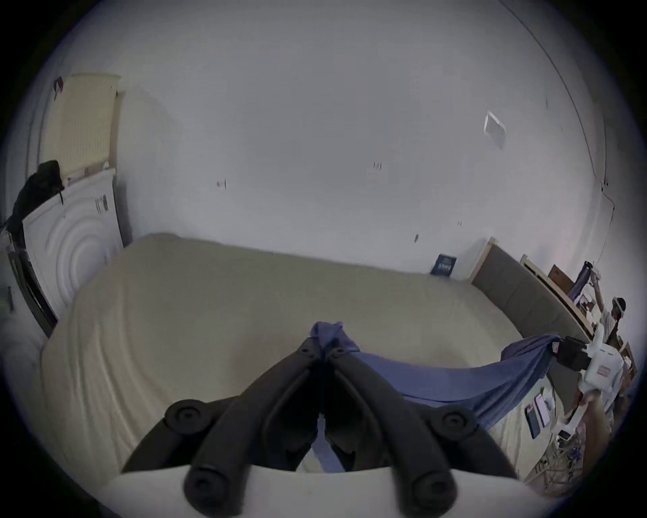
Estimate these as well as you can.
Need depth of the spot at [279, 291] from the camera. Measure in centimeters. 63.2 cm
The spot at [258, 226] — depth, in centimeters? 81.5 cm
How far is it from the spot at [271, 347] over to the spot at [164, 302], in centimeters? 36.0 cm
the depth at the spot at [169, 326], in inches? 15.0 in
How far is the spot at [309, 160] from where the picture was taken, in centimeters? 69.5 cm
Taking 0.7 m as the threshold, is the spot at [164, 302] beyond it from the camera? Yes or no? no
